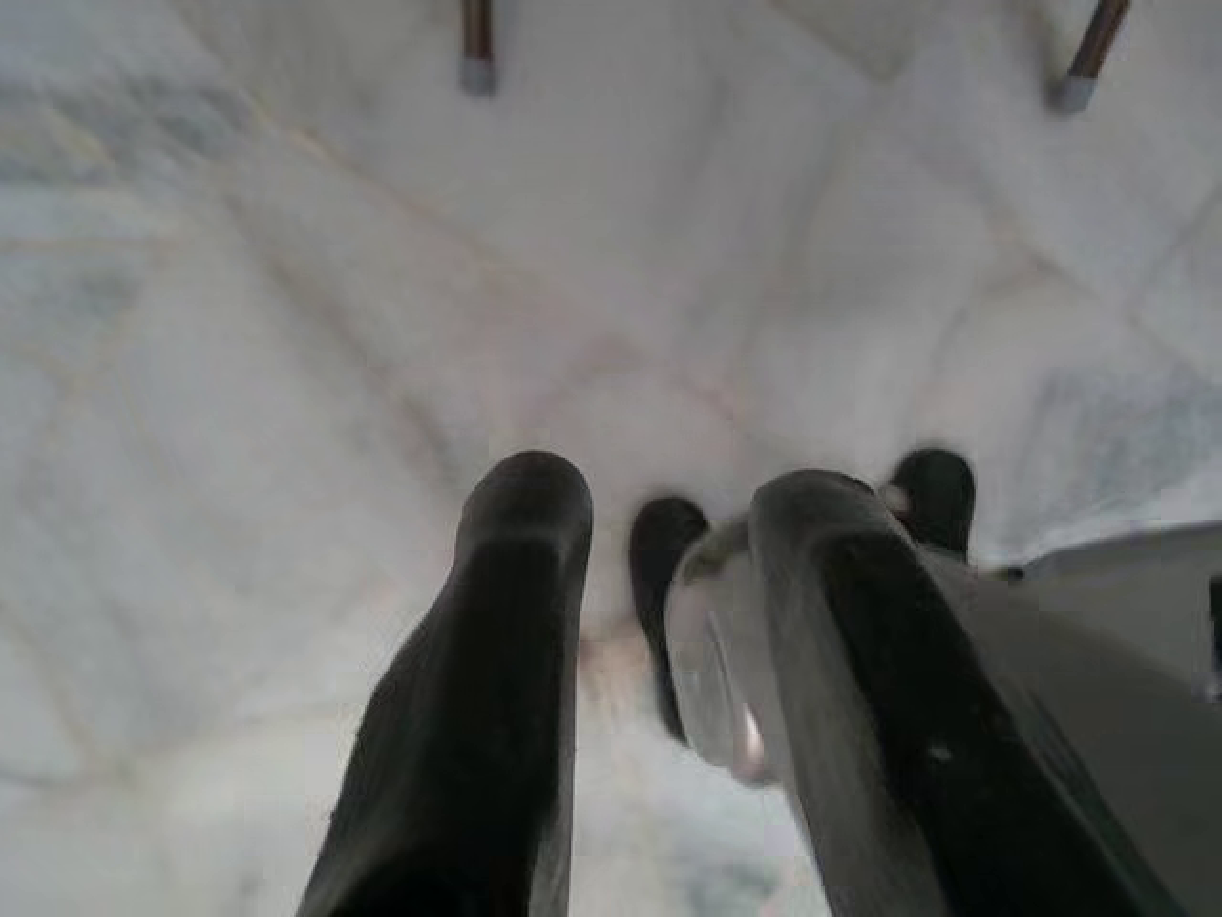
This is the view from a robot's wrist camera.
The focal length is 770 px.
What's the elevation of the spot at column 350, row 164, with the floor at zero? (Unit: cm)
It's 0.0 cm up.
